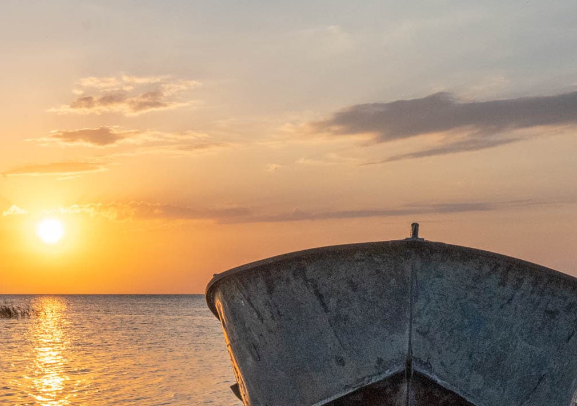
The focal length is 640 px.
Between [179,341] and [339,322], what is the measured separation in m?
26.6

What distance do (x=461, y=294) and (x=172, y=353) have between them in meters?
20.7

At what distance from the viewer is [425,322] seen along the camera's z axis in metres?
4.09

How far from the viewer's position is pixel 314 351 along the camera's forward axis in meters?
4.28

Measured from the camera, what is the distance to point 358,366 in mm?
4131

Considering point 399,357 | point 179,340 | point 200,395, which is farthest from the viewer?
point 179,340

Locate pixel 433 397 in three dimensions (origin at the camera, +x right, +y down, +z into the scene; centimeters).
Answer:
(91, 122, 411)

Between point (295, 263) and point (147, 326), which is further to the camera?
point (147, 326)

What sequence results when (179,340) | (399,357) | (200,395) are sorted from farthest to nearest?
1. (179,340)
2. (200,395)
3. (399,357)

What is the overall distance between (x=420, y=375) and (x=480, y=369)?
17.2 inches

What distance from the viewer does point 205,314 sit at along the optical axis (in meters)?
62.0

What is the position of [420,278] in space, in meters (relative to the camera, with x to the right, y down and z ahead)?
(0.82, 0.48, 4.10)

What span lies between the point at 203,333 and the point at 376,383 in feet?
106

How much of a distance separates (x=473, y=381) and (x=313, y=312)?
1.09m

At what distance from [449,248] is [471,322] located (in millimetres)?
499

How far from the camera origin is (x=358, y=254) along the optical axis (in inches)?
163

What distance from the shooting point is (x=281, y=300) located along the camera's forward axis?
4.41m

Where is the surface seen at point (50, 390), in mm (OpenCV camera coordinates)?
(-5343, 4228, 13970)

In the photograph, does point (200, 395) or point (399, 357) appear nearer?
point (399, 357)

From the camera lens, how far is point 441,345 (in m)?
4.11

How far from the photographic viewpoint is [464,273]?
4.15 m

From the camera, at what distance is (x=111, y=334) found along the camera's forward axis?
35.1m

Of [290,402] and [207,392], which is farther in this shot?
[207,392]
